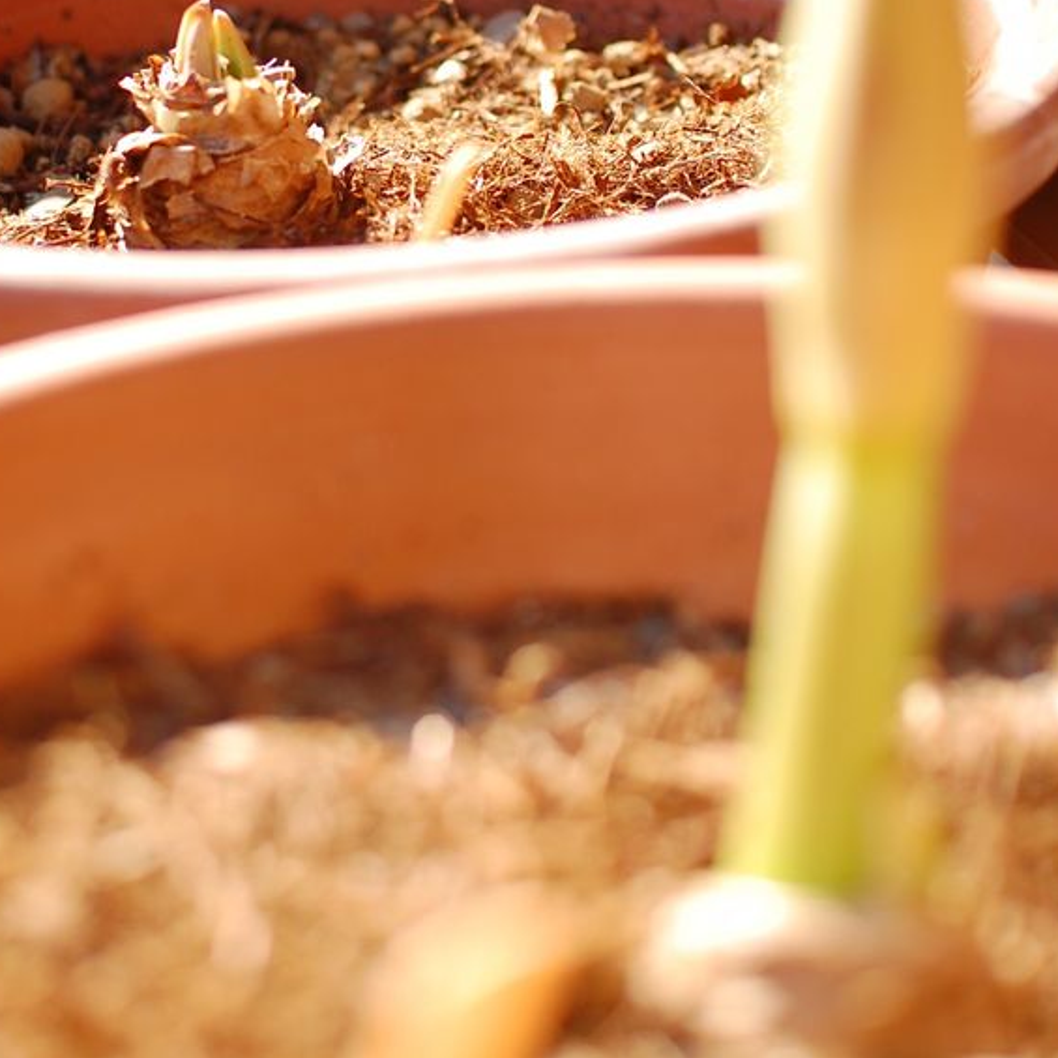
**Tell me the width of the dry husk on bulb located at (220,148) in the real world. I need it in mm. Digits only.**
44

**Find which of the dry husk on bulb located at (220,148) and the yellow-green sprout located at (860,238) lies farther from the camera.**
dry husk on bulb

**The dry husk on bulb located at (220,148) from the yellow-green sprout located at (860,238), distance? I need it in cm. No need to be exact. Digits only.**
25

